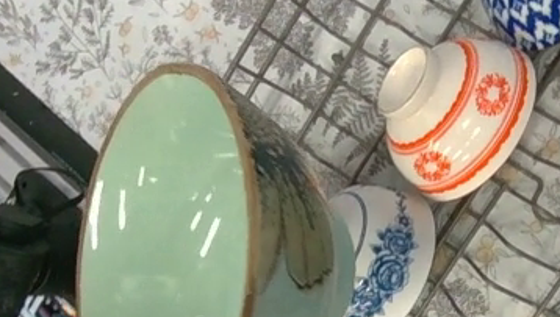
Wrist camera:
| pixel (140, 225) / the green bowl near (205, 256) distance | 27 millimetres |
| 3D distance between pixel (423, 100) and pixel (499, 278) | 149 millimetres |
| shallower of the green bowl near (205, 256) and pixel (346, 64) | the green bowl near (205, 256) |
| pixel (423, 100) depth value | 408 millimetres |
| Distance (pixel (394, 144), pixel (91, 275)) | 236 millimetres |
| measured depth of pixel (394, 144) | 437 millimetres |
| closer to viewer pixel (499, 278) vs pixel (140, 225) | pixel (140, 225) |
